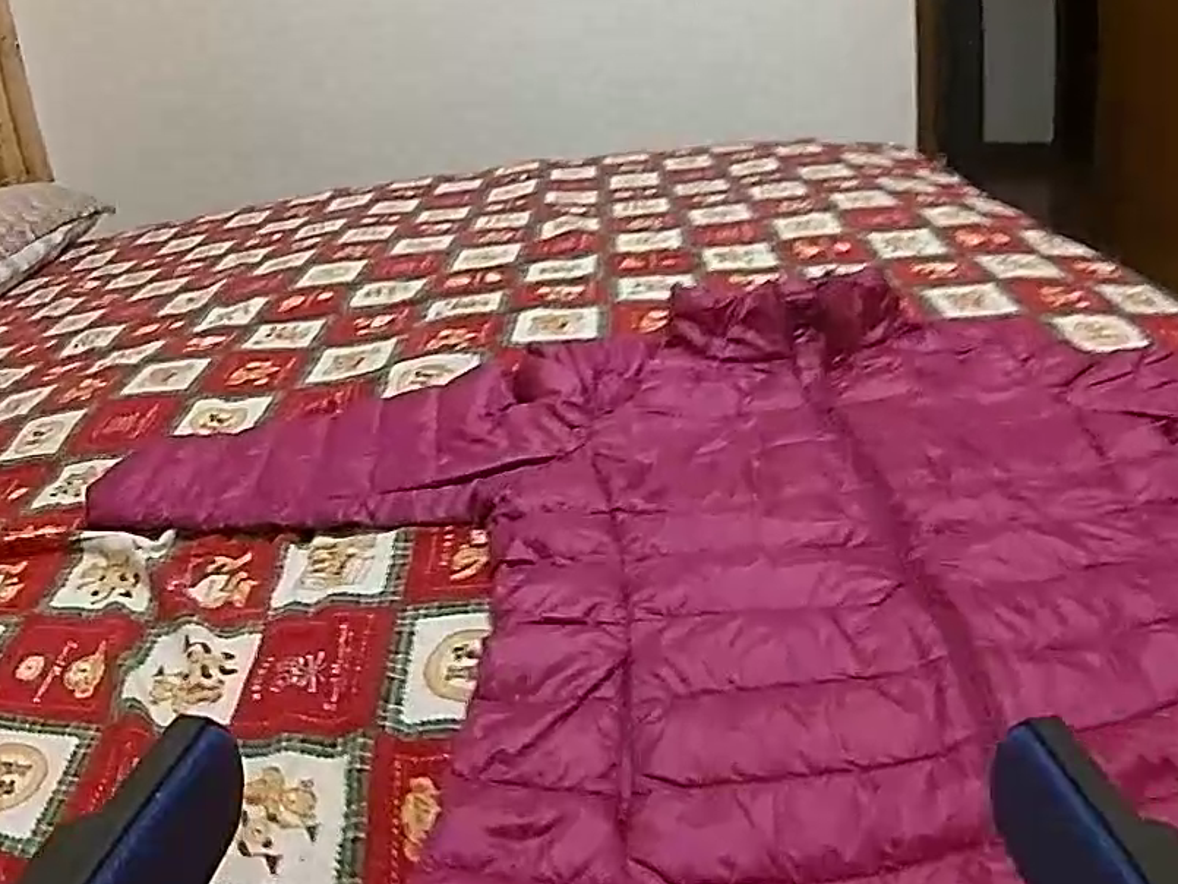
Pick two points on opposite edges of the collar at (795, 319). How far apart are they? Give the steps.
True size ≈ 19.1 cm
Opposite edges: (667, 329), (906, 311)
Size in pixels = sqrt((906 - 667)^2 + (329 - 311)^2) = 240 px
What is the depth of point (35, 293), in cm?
123.1
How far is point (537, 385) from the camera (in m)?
0.613
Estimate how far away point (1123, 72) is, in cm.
237.4
